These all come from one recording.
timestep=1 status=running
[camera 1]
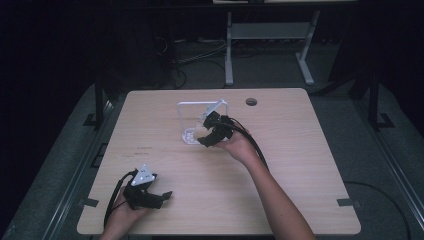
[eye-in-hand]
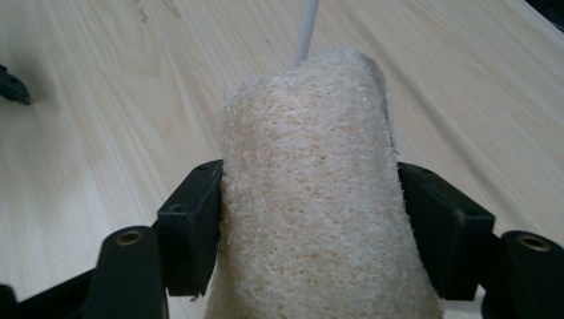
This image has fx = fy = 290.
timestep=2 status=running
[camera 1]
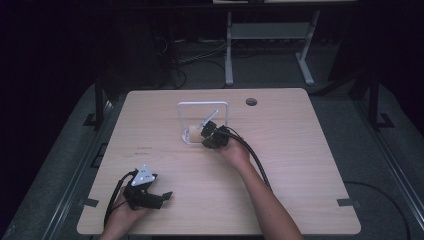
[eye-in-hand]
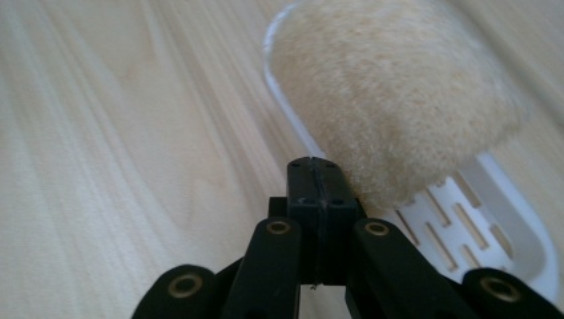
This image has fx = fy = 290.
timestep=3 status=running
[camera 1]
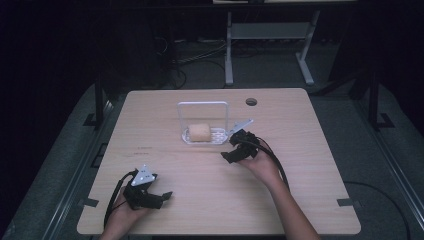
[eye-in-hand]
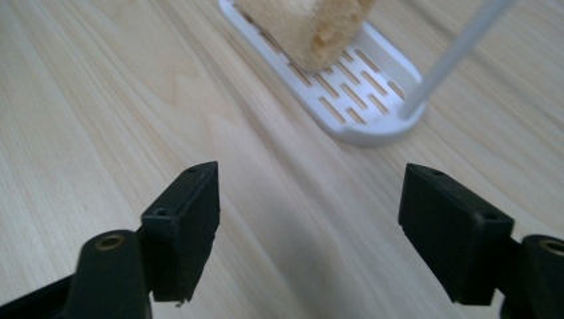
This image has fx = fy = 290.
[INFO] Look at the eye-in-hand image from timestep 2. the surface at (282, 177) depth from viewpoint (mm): 134
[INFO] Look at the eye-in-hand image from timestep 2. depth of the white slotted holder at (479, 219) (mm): 130
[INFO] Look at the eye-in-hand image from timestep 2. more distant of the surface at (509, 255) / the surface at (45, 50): surface at (45, 50)
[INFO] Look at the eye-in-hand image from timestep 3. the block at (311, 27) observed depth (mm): 147
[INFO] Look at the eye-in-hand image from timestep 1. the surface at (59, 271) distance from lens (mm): 165
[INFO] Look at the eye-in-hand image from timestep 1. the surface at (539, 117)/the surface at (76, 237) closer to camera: surface at (76, 237)
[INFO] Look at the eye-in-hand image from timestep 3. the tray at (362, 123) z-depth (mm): 173
